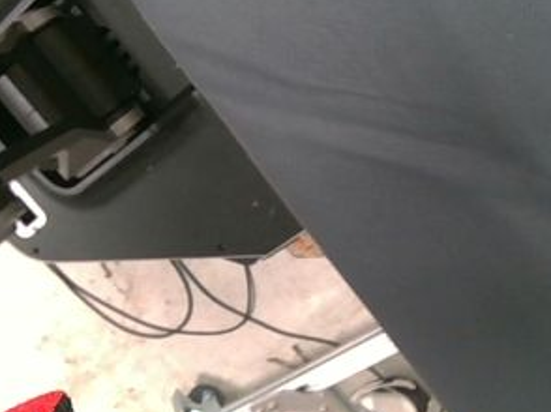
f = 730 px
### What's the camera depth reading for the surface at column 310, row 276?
155.1 centimetres

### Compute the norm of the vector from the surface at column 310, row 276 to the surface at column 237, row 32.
136.9 centimetres

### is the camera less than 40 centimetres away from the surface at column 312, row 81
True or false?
True

